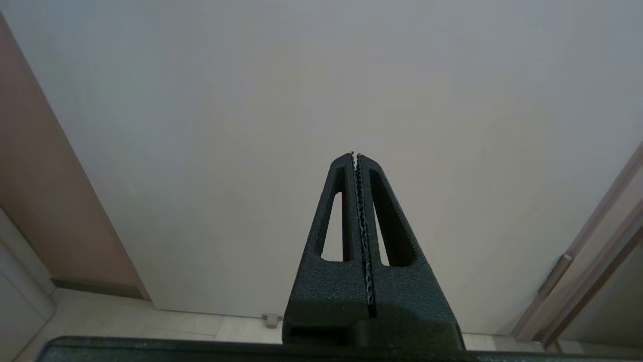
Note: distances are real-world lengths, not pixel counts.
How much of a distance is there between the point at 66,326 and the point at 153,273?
0.278 m

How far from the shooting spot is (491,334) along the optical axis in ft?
2.696

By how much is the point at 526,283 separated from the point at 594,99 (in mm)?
422

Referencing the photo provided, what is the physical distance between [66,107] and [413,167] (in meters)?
0.576

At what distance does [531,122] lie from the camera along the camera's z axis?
0.460m

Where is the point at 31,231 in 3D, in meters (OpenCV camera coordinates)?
(-0.695, 0.119, 0.782)

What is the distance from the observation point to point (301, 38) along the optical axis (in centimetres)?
42.3

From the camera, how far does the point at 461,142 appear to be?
491 millimetres

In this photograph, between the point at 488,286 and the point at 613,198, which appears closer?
the point at 613,198

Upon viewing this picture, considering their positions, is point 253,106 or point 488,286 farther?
point 488,286

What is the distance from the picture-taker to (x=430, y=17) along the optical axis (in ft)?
1.277

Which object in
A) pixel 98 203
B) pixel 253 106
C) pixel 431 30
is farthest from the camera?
pixel 98 203

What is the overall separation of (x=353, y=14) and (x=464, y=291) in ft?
2.031

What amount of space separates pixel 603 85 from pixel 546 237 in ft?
0.969

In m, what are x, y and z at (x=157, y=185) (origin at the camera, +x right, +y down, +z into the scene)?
(-0.304, 0.008, 0.604)

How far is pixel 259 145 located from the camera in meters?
0.529

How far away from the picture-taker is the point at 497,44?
40.0 cm

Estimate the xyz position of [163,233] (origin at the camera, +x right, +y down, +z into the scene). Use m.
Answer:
(-0.329, 0.107, 0.675)

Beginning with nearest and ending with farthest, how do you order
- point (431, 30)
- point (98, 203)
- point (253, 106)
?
1. point (431, 30)
2. point (253, 106)
3. point (98, 203)

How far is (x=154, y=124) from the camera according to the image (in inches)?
20.82

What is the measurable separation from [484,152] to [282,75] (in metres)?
0.325

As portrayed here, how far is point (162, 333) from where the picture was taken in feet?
2.599
